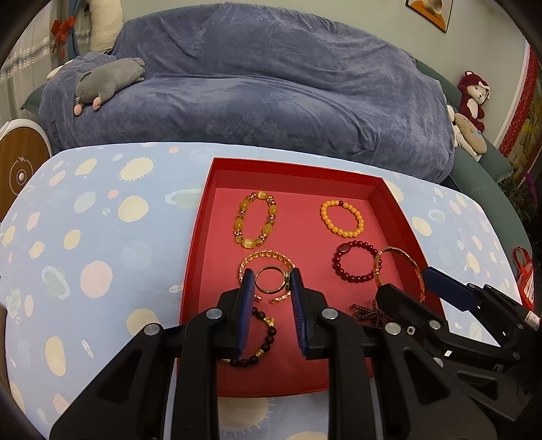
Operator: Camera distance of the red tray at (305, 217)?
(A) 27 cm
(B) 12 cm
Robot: (A) 27 cm
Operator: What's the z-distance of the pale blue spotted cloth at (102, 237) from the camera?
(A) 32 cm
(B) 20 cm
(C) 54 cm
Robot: (B) 20 cm
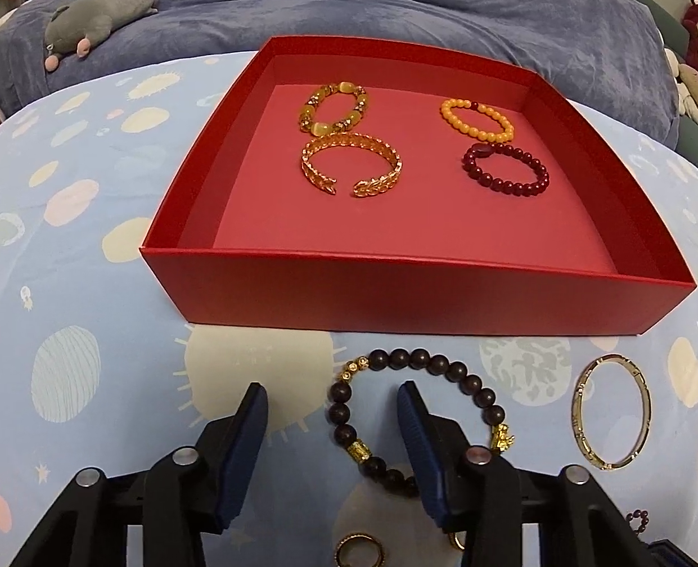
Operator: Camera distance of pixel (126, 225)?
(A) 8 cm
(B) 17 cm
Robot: (B) 17 cm
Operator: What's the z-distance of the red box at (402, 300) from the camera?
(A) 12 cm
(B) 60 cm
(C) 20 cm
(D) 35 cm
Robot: (A) 12 cm
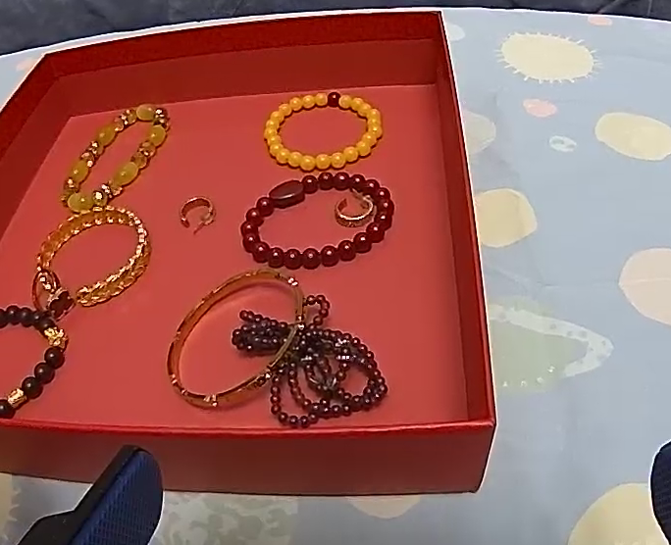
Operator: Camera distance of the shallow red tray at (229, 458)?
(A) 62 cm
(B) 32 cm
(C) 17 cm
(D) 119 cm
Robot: (C) 17 cm
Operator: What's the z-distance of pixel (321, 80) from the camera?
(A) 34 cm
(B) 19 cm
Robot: (A) 34 cm
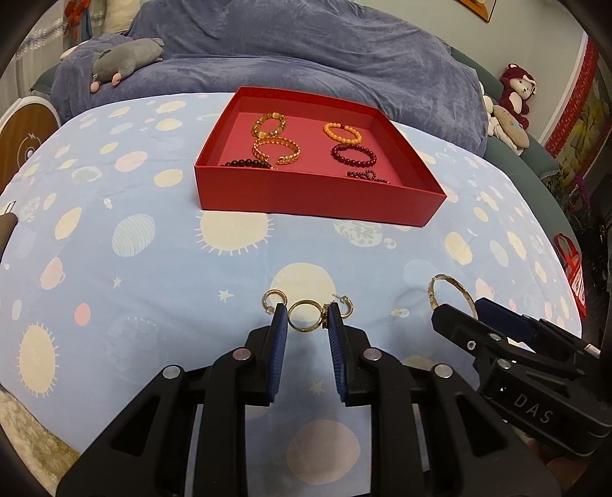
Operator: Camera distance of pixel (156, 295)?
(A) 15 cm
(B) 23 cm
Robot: (A) 15 cm
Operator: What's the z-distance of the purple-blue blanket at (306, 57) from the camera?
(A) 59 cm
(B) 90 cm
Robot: (B) 90 cm
